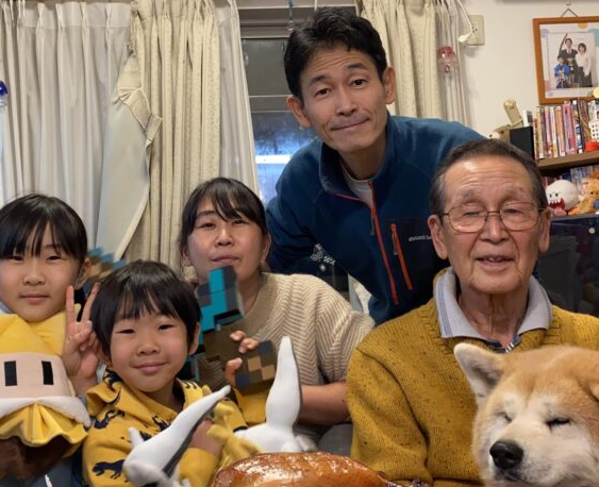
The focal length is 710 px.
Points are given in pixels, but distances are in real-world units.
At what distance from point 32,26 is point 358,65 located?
2233 mm

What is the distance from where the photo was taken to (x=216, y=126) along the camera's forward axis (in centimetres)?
334

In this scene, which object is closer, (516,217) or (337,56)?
(516,217)

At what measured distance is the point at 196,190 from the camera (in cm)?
177

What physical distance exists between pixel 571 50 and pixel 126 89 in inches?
85.4

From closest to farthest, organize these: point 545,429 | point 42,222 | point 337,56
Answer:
point 545,429 < point 42,222 < point 337,56

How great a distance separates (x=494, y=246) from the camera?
126 cm

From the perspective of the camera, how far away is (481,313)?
4.33ft

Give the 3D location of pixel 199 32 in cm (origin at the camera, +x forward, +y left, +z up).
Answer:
(338, 47, 100)

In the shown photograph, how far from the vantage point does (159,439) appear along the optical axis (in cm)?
89

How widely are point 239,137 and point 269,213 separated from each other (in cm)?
128

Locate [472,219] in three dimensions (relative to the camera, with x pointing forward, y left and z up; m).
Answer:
(1.28, -0.31, 0.04)

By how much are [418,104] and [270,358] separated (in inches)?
90.3

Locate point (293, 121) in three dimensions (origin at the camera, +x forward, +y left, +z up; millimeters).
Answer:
(3623, 32, 620)

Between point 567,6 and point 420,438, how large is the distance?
118 inches

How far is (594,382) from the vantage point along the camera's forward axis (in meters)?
0.99

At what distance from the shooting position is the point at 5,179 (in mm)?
3304

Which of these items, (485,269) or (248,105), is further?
(248,105)

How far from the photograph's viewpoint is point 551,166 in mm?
3173

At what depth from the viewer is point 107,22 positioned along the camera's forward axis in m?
3.40

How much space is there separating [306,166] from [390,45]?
1.58 metres

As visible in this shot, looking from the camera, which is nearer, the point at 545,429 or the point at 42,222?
the point at 545,429

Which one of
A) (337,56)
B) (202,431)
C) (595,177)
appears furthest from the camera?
(595,177)
